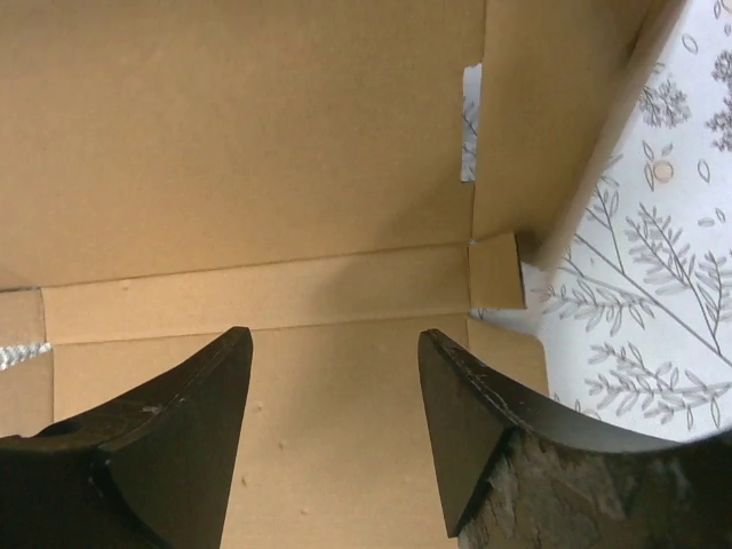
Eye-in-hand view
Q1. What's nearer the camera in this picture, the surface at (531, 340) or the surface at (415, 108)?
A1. surface at (415, 108)

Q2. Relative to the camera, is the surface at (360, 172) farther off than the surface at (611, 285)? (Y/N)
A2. N

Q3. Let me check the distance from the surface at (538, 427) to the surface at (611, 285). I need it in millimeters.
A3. 136

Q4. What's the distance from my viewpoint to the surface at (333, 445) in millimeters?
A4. 202

